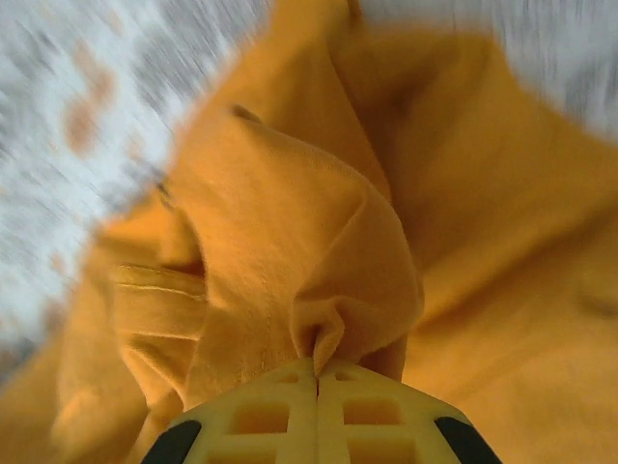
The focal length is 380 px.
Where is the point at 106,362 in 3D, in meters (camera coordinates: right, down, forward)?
(-0.153, 0.098, 0.279)

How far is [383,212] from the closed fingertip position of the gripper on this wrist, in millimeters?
59

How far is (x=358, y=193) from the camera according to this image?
13.1cm

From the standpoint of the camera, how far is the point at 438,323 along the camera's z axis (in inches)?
6.22

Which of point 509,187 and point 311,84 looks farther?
point 311,84

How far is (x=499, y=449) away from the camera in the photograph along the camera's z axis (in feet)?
0.484

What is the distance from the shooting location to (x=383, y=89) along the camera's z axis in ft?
0.571

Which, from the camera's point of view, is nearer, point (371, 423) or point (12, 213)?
point (371, 423)

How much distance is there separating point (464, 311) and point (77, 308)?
0.956ft

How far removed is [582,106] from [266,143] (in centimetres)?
12.1

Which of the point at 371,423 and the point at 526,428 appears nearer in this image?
the point at 371,423

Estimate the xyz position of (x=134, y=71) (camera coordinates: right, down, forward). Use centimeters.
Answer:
(-13.0, -11.8, 27.5)

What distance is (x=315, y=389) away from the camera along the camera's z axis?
2.91 inches

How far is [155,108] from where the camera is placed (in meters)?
0.263

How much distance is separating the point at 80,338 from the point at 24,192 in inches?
6.64

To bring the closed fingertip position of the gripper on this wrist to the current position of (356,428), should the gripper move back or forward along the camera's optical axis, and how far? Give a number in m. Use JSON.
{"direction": "back", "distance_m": 0.033}

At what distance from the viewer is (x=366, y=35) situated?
178mm

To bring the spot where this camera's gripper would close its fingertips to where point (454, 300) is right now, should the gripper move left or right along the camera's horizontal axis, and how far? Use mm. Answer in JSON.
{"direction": "right", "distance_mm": 58}

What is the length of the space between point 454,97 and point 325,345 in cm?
12.4

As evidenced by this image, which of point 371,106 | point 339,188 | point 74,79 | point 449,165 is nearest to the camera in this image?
point 339,188

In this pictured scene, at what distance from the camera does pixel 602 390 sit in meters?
0.134

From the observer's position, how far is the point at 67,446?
0.958ft

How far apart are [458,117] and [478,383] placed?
0.109 metres

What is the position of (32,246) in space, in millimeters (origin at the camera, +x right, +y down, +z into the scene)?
(-264, 14, 352)

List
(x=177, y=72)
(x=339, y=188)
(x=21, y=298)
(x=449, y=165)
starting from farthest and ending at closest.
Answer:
(x=21, y=298)
(x=177, y=72)
(x=449, y=165)
(x=339, y=188)

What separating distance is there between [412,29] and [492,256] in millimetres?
107

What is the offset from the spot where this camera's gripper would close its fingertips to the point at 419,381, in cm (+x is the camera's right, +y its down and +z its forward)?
(4.5, 2.8, 6.7)
